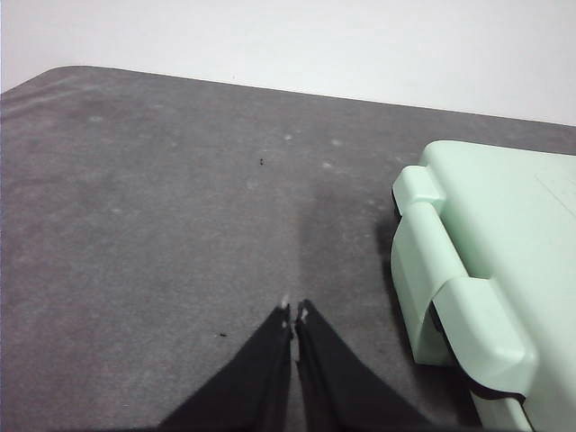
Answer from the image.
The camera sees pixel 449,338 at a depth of 0.195 meters.
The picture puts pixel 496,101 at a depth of 0.701 meters.
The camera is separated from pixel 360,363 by 0.085 meters.
